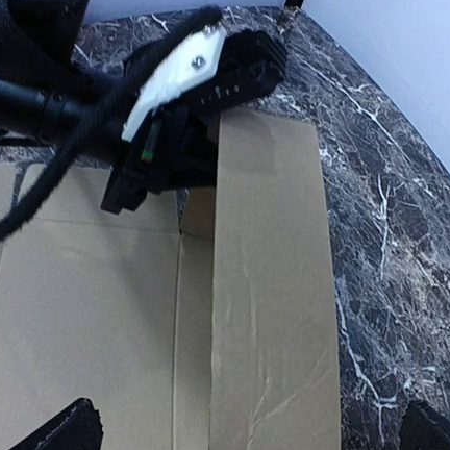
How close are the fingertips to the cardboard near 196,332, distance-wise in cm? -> 22.8 centimeters
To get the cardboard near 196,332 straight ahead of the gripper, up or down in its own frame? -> down
